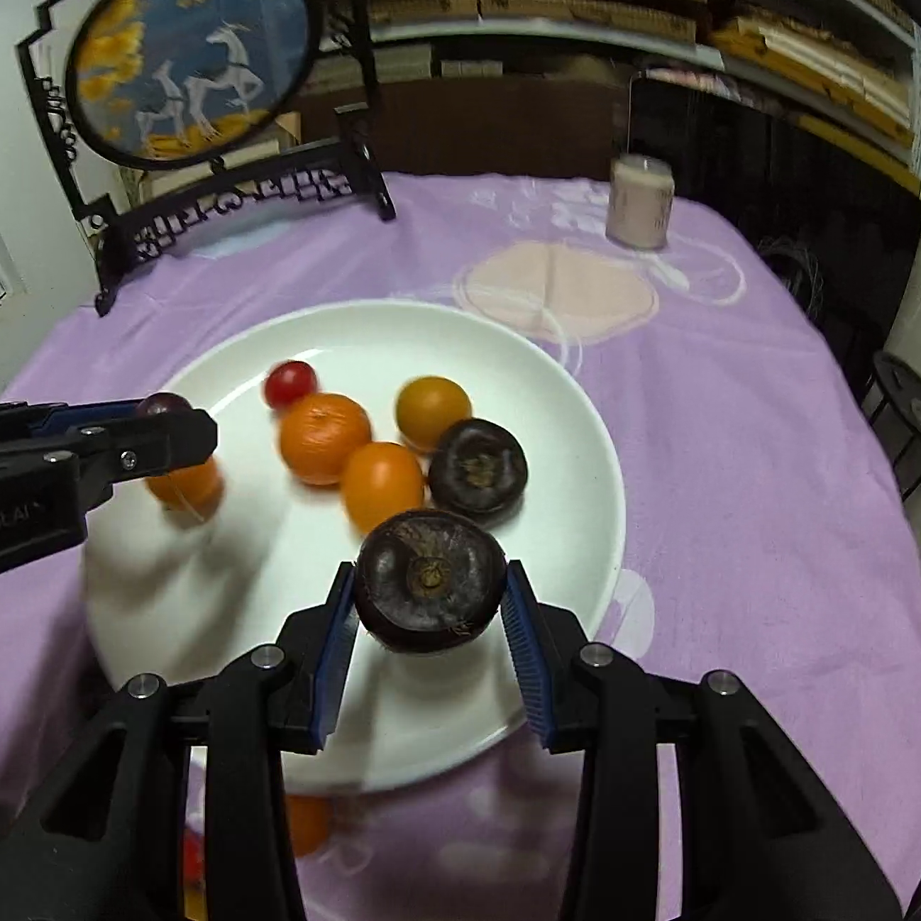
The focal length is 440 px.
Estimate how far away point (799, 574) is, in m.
0.16
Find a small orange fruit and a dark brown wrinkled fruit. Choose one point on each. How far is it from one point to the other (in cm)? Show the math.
Small orange fruit: at (323, 431), depth ≈ 19.0 cm
Dark brown wrinkled fruit: at (430, 571), depth ≈ 10.8 cm
Gap in the image plane ≈ 6.4 cm
Depth gap = 19.0 - 10.8 = 8.2 cm
Distance = √(gap in the image plane² + depth gap²) = √(6.4² + 8.2²) = 10.4 cm
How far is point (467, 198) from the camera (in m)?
0.46
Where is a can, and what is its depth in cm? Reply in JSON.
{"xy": [643, 187], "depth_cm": 31.5}
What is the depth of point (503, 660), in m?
0.15
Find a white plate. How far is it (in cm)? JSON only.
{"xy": [177, 600], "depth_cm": 17.6}
